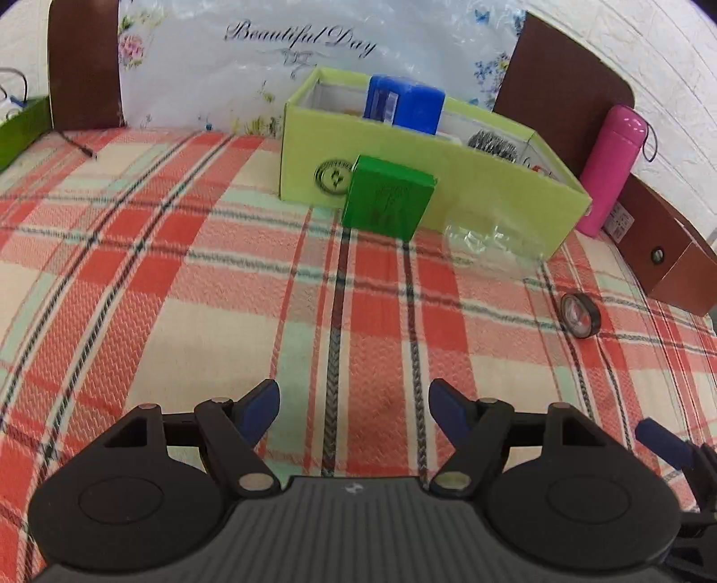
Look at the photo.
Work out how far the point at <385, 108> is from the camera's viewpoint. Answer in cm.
26.8 centimeters.

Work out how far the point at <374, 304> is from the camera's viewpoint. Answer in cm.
22.4 centimeters.

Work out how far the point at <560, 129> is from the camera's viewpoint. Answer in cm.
33.5 centimeters.

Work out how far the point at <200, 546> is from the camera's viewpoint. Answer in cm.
4.0 centimeters.

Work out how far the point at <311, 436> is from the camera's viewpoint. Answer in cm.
15.9 centimeters.

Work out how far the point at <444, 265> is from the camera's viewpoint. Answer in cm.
26.6 centimeters.

